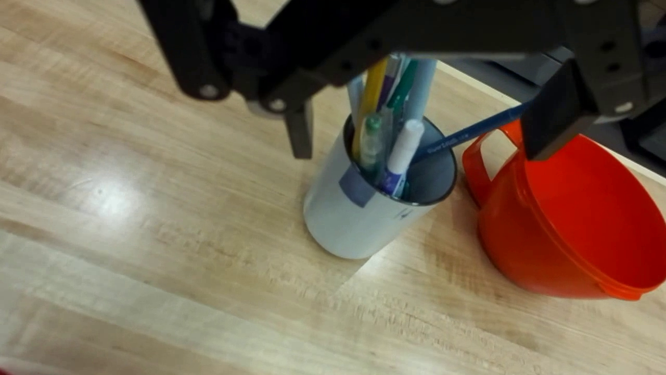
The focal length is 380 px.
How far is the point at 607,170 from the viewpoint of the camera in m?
0.340

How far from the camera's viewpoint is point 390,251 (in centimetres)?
30.8

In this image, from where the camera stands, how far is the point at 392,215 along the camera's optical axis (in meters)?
0.227

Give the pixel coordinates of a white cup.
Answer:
(338,224)

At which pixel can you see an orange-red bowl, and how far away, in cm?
(520, 250), 30.1 cm

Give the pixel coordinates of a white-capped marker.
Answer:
(407, 146)

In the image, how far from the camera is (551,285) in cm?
30.1

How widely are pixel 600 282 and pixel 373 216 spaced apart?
173mm

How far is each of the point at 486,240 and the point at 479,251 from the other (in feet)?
0.042

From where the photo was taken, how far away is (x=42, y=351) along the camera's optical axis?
0.670ft

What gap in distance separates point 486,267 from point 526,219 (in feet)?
0.226

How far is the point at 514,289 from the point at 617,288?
8.0 cm

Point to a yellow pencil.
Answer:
[371,99]

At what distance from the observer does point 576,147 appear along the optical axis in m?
0.345

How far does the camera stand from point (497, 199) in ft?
1.051

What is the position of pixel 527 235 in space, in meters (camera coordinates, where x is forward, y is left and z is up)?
(0.291, -0.146, -0.035)

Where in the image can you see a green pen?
[406,86]

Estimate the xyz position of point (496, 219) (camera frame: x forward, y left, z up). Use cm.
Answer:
(32.0, -13.5, -2.5)

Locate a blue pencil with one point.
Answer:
(463, 136)

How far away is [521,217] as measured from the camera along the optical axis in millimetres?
292
